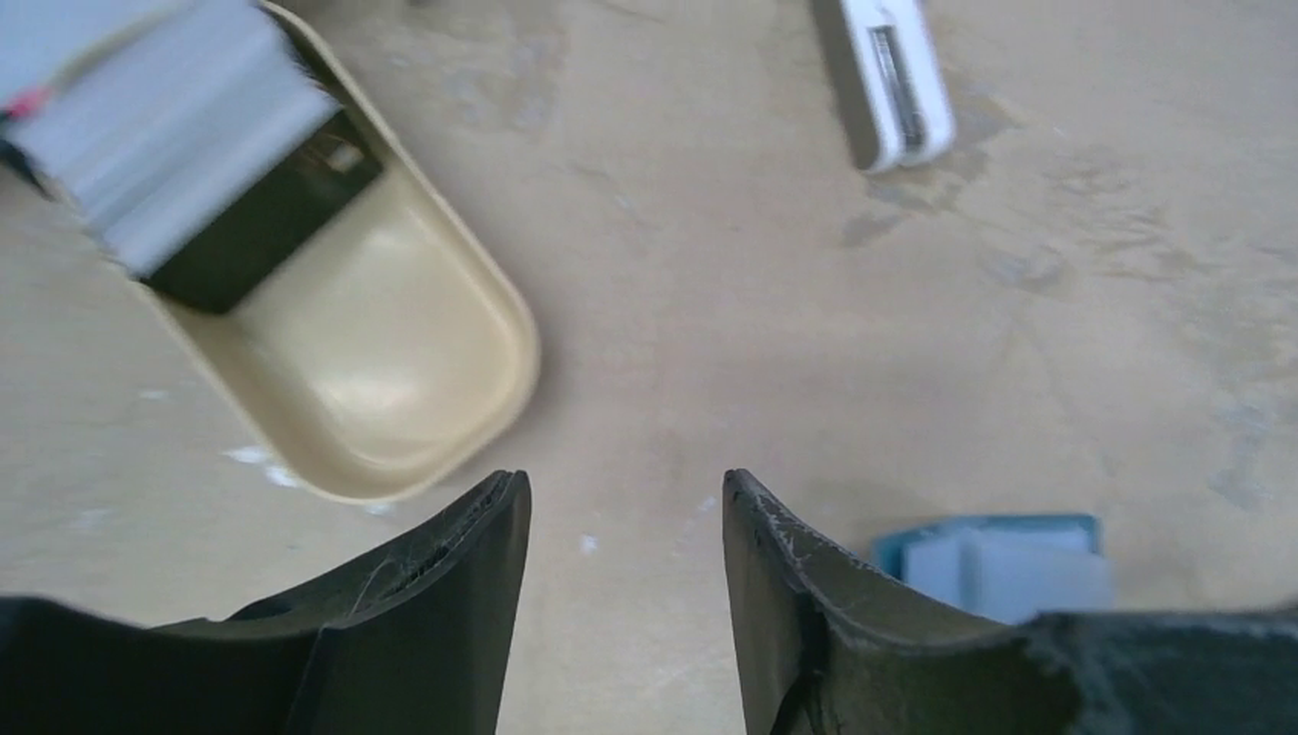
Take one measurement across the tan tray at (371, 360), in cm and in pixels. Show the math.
Physical size ≈ 11.2 cm
Edges: (203, 362), (429, 182)
Apparent size = √((429 − 203)² + (362 − 182)²) = 289 px
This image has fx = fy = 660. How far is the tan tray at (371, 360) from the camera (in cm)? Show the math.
Distance = focal length × physical size ÷ apparent size = 660 × 11.2 ÷ 289 = 25.6 cm
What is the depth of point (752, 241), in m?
0.30
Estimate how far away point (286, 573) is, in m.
0.26
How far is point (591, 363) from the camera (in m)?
0.29
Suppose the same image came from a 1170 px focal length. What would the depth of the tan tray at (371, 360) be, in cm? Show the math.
Distance = focal length × physical size ÷ apparent size = 1170 × 11.2 ÷ 289 = 45.3 cm
